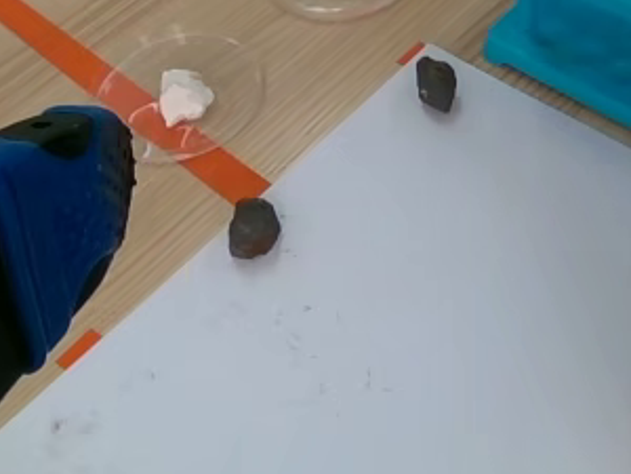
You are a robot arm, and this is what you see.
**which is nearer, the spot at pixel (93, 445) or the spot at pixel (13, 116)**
The spot at pixel (93, 445)

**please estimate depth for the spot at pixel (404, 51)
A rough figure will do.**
43 cm

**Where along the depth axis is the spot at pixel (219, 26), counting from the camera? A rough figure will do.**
47 cm

